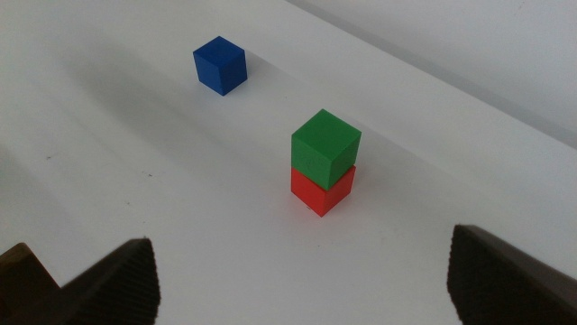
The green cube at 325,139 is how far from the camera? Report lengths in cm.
I'd estimate 38.8 cm.
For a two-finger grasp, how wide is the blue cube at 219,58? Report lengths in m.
My estimate is 0.073 m.
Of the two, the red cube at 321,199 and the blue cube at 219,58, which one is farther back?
It would be the blue cube.
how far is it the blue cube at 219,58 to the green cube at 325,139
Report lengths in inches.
I'd say 9.0 in.
